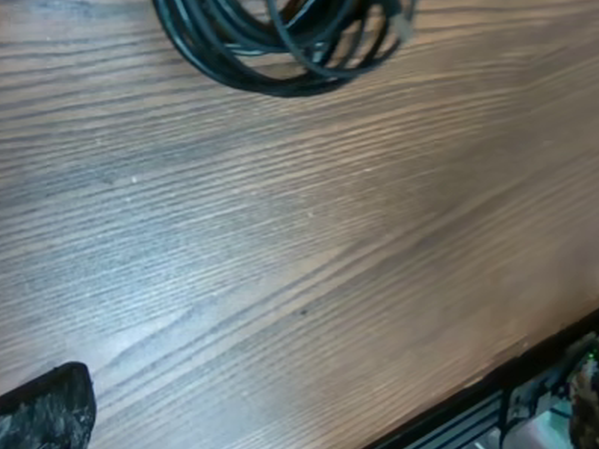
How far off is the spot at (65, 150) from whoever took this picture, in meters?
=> approximately 0.213 m
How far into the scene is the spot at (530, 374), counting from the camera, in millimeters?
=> approximately 449 mm
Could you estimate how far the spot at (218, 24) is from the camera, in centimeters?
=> approximately 20.1 cm
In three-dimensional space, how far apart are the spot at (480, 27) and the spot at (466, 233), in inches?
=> approximately 5.7 in
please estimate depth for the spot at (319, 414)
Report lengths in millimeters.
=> approximately 366 mm
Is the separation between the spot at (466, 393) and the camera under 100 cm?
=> yes
